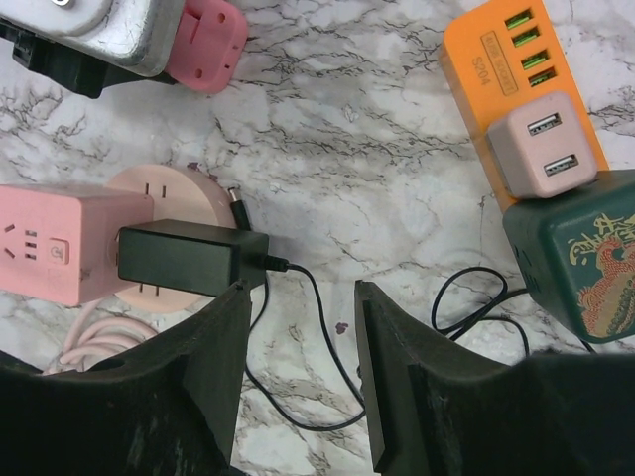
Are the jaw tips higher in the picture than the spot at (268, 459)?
Yes.
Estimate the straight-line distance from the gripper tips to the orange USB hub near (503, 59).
0.157 metres in a straight line.
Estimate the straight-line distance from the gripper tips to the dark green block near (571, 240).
0.103 metres in a straight line.
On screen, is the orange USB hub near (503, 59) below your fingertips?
No.
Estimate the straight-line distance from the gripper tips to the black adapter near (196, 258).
0.080 metres in a straight line.
